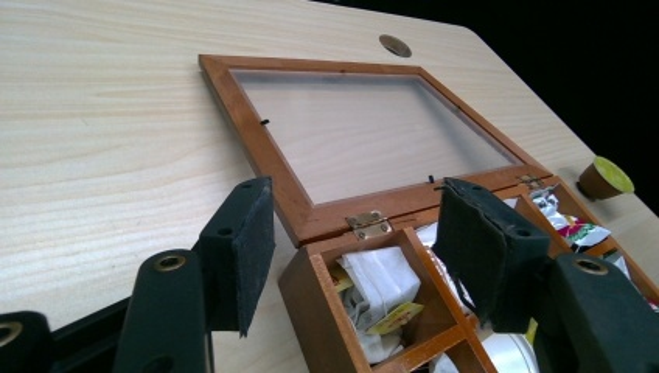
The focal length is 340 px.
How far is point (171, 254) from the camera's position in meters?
0.070

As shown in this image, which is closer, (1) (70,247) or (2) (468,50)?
(1) (70,247)

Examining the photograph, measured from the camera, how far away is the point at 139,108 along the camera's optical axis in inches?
9.31

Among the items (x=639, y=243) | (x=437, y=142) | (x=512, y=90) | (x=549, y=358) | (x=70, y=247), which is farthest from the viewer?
(x=512, y=90)

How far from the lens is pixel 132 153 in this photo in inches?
8.41

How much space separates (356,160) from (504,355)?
17.2 centimetres

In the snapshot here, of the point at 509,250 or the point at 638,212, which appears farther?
the point at 638,212

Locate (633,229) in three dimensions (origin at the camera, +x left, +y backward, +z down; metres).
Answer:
(-0.363, -0.400, 0.051)

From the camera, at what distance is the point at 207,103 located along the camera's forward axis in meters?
0.263

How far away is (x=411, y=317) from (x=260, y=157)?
0.127 metres

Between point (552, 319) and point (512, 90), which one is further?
point (512, 90)

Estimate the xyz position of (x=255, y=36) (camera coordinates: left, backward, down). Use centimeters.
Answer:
(7.5, -34.3, -15.4)

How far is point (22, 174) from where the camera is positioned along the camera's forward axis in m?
0.182

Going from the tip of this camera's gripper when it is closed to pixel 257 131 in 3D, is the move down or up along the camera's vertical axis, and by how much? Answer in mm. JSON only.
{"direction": "up", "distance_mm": 44}

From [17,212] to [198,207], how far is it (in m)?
0.086

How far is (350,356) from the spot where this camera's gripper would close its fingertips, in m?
0.068

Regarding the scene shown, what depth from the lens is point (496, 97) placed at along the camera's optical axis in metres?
0.480

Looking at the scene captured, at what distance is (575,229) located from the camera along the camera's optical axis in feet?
0.878

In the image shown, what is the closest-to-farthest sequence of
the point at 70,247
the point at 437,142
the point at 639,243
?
the point at 70,247 → the point at 437,142 → the point at 639,243

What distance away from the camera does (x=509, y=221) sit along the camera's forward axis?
77 millimetres

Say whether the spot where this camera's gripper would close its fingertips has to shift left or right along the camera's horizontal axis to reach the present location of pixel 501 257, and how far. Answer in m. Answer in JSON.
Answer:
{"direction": "right", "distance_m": 0.028}

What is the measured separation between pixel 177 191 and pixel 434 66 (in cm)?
38.7

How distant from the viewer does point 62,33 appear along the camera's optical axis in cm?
25.0

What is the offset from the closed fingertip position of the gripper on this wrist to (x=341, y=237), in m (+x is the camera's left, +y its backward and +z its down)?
(0.004, -0.060, 0.018)

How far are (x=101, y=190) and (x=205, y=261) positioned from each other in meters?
0.159

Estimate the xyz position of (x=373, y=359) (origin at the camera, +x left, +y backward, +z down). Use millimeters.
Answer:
(-22, -169, 87)

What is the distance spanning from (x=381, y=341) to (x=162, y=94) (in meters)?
0.228
